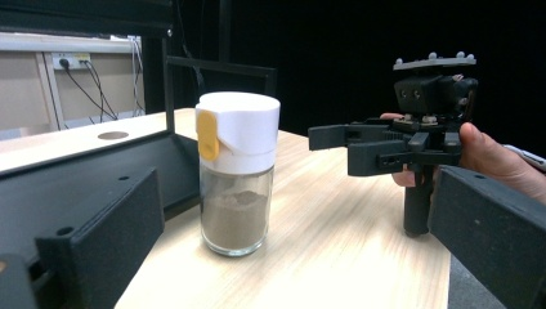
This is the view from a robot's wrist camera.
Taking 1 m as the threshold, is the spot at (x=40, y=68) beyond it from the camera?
Yes.
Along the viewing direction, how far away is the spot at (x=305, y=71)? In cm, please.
108 cm.
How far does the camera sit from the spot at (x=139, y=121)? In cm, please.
55 cm.
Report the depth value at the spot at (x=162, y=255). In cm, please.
22 cm.
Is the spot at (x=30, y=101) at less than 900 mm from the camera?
No.
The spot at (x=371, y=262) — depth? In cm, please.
24 cm.
